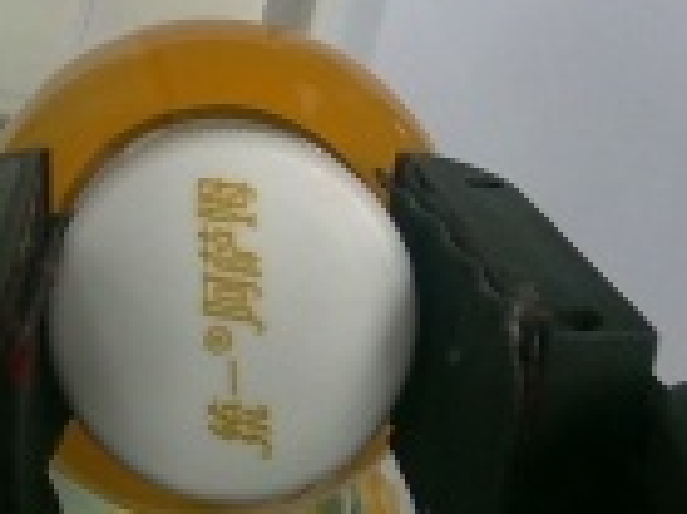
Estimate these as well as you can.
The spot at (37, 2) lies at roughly 12.6 in from the camera.
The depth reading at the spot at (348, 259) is 3.7 in.
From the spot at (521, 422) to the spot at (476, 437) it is 0.3 in.
